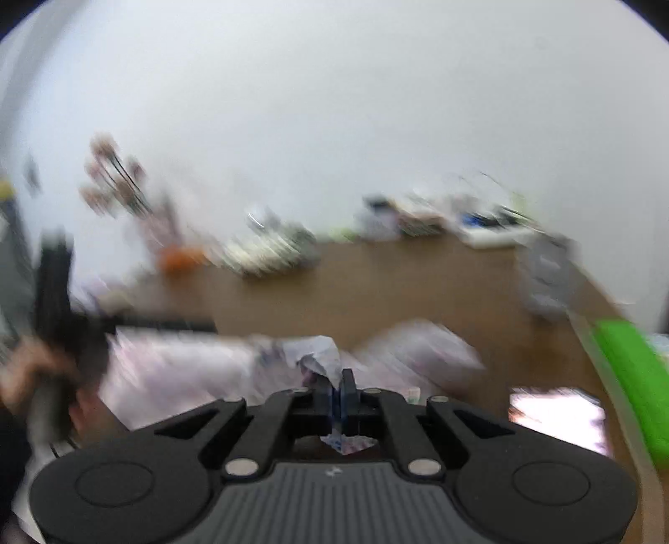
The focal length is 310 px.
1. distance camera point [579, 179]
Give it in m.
0.580
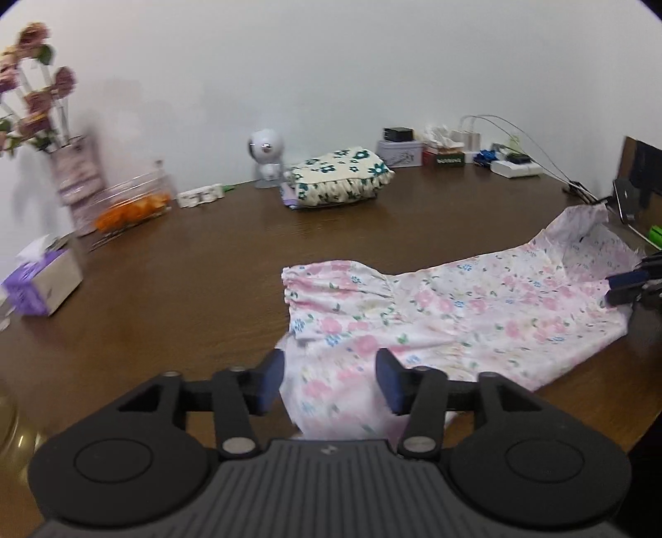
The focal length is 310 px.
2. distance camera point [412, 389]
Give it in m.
0.097
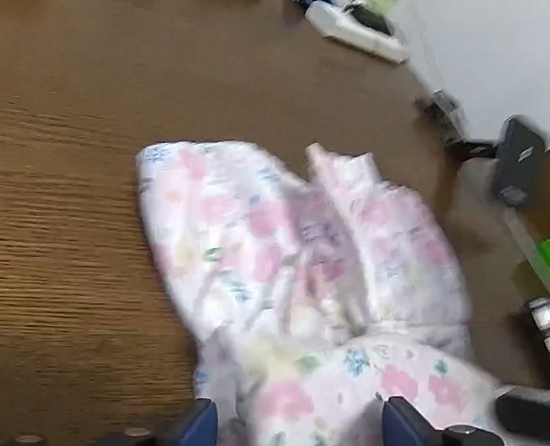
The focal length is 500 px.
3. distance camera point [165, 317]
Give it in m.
0.200
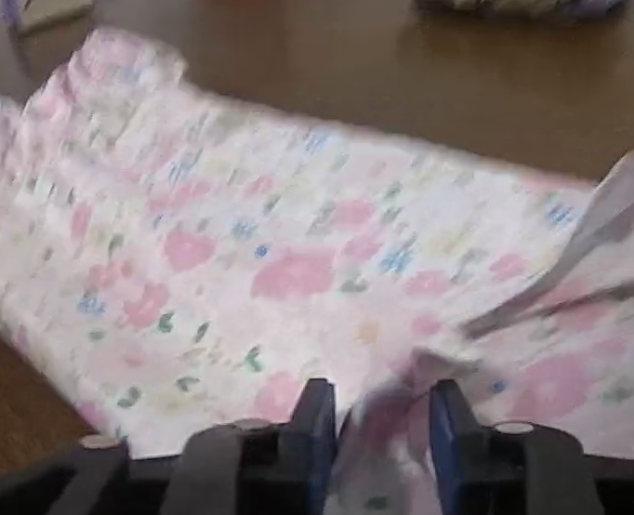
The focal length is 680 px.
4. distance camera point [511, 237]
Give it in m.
0.239
